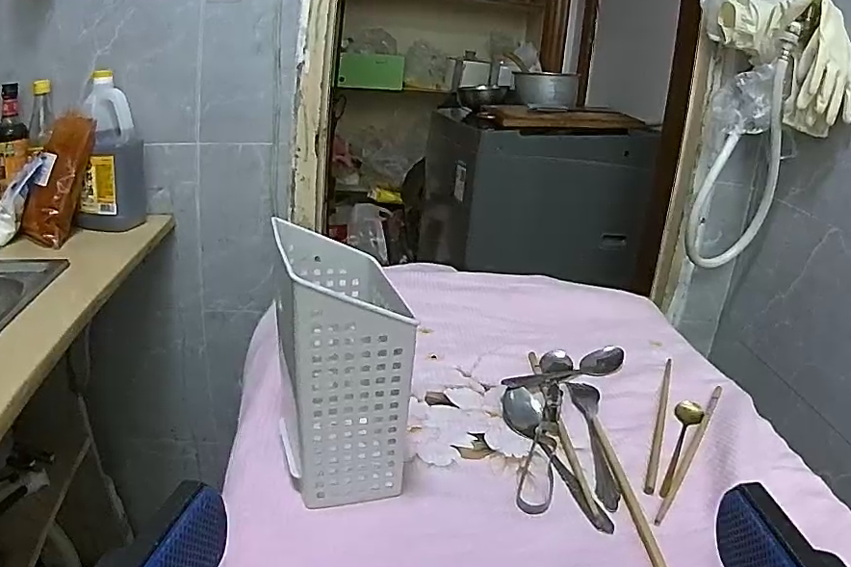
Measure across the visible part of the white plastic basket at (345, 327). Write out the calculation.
Real span ~ 18.3 cm
Opposite edges: (343, 245), (353, 502)
Span in the image = sqrt((353 - 343)**2 + (502 - 245)**2) = 257 px
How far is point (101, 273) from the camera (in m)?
0.655
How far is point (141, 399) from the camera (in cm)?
102.1
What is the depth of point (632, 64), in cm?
161.5
